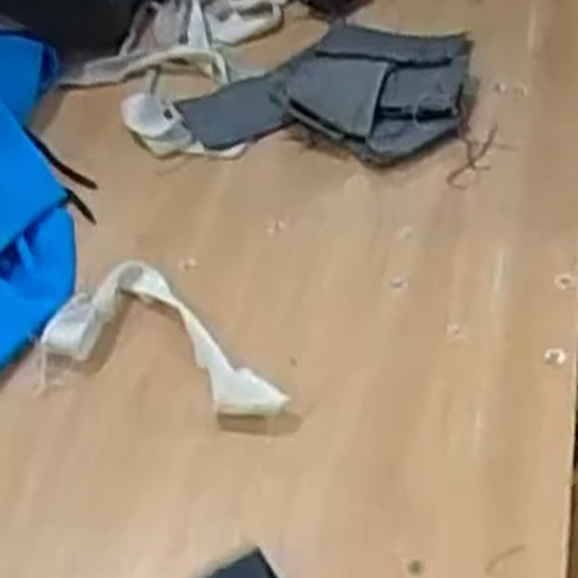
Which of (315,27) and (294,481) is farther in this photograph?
(315,27)

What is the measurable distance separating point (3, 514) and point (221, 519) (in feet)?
0.40

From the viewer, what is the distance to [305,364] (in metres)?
0.68

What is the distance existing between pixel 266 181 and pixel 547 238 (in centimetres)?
19.9

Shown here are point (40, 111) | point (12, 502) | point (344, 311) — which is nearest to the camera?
point (12, 502)

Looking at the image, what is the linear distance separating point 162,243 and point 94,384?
13.1cm

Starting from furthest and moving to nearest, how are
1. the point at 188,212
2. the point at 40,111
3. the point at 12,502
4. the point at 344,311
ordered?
1. the point at 40,111
2. the point at 188,212
3. the point at 344,311
4. the point at 12,502

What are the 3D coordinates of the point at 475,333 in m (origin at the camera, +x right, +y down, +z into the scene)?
(0.110, 0.026, 0.681)

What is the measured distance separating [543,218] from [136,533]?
0.33 metres

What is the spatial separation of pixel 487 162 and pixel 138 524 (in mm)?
341

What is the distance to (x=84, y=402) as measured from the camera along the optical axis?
68.4 centimetres

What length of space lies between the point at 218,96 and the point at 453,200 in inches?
8.21

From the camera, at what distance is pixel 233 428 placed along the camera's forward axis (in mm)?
648

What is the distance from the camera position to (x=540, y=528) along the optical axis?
0.57 metres

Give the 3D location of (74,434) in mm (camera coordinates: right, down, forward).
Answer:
(-119, 81, 666)

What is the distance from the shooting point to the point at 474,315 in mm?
689

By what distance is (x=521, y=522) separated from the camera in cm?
57.7

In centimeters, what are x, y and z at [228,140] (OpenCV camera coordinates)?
(-4.3, -10.6, 83.6)

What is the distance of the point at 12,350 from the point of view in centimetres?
71.3

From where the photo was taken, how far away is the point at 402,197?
768 millimetres

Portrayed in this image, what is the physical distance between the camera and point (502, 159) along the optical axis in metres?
0.79

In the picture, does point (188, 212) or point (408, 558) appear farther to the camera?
point (188, 212)
